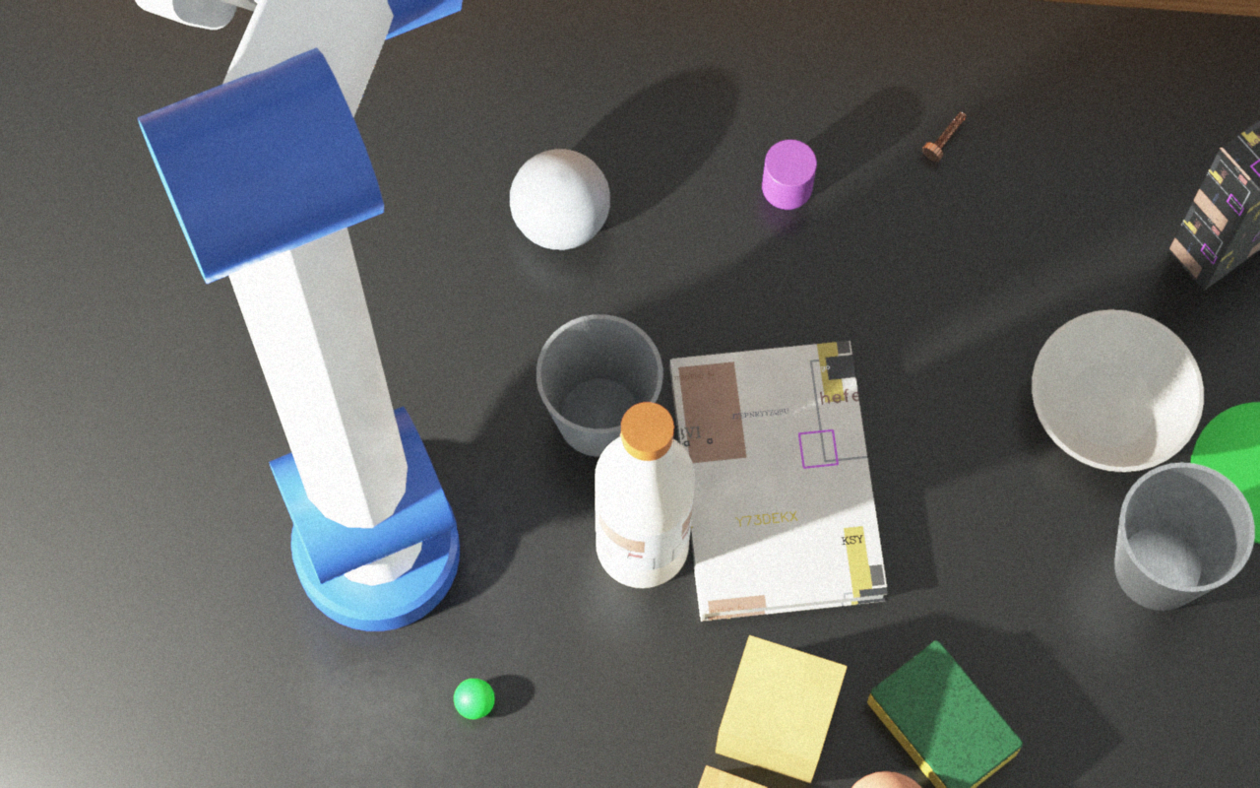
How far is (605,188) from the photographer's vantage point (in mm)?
1791

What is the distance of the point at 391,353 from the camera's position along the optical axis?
5.908 feet

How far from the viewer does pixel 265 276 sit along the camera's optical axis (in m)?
1.274

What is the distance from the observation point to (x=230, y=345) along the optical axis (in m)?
1.802

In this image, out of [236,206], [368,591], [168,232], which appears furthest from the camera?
[168,232]

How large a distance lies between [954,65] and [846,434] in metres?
0.289

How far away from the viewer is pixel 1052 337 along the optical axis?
1.772 m

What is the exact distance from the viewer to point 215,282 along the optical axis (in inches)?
71.54

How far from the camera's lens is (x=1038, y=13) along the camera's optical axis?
1.890 m

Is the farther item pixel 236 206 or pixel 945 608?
pixel 945 608

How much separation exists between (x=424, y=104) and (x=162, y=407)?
10.91 inches

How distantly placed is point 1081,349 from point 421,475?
469 mm

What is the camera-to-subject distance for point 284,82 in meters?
1.211

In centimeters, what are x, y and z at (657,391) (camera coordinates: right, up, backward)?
(1.7, 0.2, -170.6)

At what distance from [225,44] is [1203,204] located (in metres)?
0.674

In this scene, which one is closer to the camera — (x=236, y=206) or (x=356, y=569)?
(x=236, y=206)

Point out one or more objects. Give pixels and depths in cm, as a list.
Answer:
- bottle [644, 499]: 159.8 cm
- cylinder [788, 174]: 180.4 cm

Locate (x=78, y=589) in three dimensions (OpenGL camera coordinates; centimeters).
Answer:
(-35.6, -12.6, -174.4)
